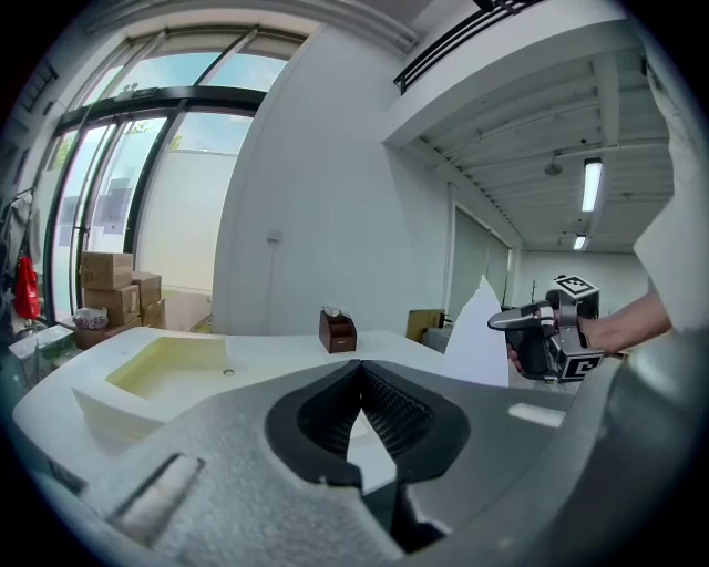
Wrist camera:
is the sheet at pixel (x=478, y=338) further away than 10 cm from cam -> Yep
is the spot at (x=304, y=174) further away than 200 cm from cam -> Nope
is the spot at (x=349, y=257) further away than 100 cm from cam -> Yep
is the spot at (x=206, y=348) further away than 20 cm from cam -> Yep
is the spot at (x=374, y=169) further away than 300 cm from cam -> Nope
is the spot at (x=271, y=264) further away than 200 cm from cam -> Nope
